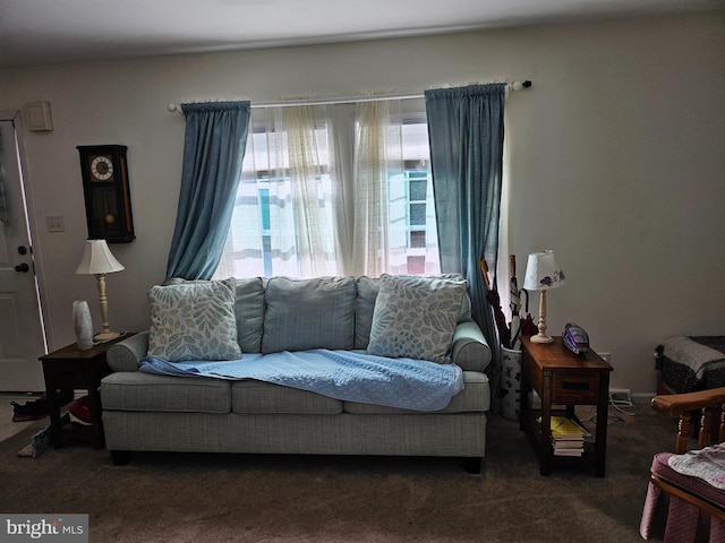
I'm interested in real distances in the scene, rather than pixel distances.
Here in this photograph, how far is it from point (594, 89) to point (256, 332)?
2527 millimetres

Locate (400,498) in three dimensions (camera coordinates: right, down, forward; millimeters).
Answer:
(169, 1009, 1875)

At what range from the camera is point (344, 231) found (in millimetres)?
2824

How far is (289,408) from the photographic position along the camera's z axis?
2047mm

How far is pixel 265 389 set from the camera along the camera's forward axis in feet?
6.72

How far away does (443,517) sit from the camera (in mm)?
1747

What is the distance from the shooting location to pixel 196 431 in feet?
6.93

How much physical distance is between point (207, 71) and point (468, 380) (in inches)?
99.7

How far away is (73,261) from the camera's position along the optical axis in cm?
305

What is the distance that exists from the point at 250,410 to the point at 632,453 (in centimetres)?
194

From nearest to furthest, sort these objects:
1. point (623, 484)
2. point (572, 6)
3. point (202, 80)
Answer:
point (623, 484)
point (572, 6)
point (202, 80)

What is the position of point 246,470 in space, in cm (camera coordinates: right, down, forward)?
(-58, 100, 212)

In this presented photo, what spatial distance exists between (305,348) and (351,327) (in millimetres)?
304

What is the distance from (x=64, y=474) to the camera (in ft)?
6.98

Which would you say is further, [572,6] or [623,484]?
[572,6]

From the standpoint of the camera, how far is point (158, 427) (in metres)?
2.12

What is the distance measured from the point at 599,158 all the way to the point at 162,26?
2.70m

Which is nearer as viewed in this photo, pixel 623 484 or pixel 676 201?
pixel 623 484

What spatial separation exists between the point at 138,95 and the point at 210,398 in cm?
213

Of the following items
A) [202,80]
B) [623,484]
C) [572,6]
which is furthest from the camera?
[202,80]

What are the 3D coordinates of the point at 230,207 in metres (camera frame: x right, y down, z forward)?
(-0.88, -0.42, 2.80)

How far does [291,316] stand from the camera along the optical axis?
255 cm

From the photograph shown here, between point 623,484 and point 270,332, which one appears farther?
point 270,332
